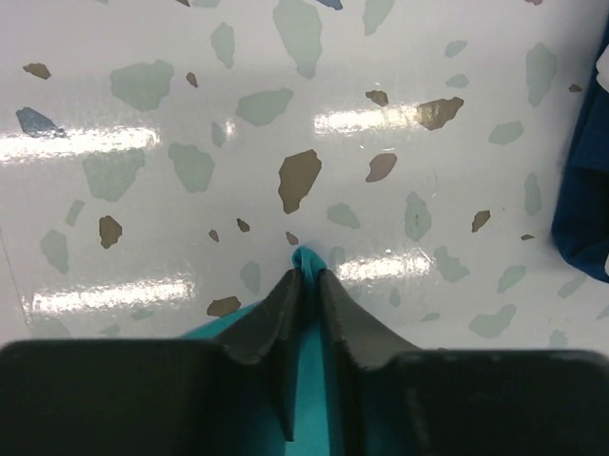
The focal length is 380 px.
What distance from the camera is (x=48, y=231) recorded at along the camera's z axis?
13.7 centimetres

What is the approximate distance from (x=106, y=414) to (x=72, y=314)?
0.141 meters

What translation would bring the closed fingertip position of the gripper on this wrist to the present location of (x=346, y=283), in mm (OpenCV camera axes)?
(16, 3, 6)

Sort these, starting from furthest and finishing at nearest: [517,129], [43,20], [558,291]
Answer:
[558,291] > [517,129] > [43,20]

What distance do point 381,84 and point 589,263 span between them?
0.106 metres

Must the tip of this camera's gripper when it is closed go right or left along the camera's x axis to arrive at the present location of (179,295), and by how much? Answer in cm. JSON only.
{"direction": "left", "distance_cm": 5.2}

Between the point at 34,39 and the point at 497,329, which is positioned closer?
the point at 34,39

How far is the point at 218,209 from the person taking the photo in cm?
14.2

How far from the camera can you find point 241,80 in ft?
0.430

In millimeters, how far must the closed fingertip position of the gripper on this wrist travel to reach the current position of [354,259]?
20

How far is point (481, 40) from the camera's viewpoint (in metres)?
0.136

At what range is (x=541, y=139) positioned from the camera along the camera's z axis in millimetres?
148

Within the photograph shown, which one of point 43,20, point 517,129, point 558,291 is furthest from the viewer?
point 558,291

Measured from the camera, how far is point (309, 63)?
0.433 feet

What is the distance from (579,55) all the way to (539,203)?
58 millimetres

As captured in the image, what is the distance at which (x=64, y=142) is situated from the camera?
130 mm

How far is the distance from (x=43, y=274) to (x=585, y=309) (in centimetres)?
23.2

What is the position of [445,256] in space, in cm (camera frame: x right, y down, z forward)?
(5.6, 1.0, 15.7)

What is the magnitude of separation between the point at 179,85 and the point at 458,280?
0.439ft

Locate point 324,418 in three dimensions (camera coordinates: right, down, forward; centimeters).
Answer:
(0.6, 8.1, 16.2)

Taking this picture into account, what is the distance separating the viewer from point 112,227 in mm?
139

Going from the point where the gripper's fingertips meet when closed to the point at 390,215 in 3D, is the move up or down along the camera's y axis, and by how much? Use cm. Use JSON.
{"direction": "up", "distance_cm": 2.5}

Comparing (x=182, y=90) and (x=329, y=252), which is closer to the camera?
(x=182, y=90)

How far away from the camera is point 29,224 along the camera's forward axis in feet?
0.446

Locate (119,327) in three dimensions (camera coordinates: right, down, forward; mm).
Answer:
(-78, 38, 150)

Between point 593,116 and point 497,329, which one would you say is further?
point 497,329

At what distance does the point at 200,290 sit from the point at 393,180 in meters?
0.088
